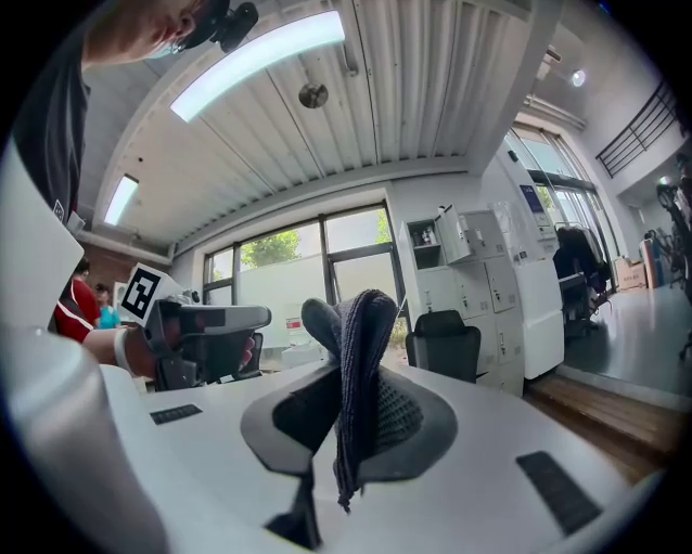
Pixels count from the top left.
[request] Is the distance from the camera to the surface at [290, 227] smaller than the distance from the camera to the surface at [448, 316]? Return a boolean.
[reply] False
[request] depth from camera for the surface at [394, 384]
Answer in a sentence.
[reply] Seen from the camera, the surface at [394, 384] lies at a depth of 0.07 meters.
[request] From the camera, how far is the surface at [338, 270]? Answer in a sentence.
[reply] From the lens, the surface at [338, 270] is about 2.33 meters away.
